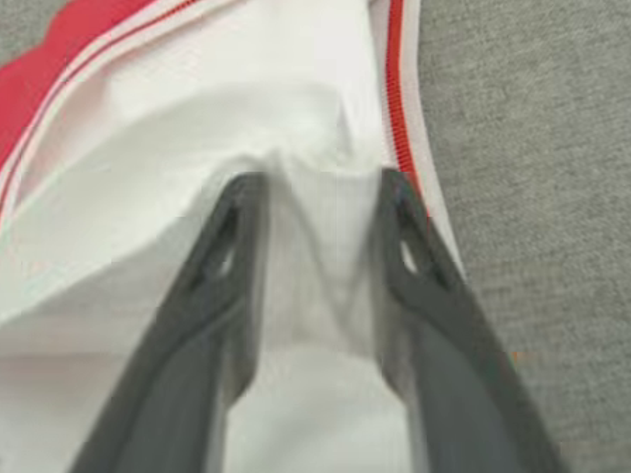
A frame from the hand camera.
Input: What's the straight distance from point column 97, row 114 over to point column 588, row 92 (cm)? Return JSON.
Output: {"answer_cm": 10.9}
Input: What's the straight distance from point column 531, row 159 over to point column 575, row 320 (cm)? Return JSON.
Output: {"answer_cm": 3.5}
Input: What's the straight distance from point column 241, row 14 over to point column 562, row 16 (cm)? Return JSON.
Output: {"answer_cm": 7.8}
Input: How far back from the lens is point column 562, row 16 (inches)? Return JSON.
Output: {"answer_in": 6.4}
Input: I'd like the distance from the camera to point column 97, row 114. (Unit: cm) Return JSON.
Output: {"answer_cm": 14.6}
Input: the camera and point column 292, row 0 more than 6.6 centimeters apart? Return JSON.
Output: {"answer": true}
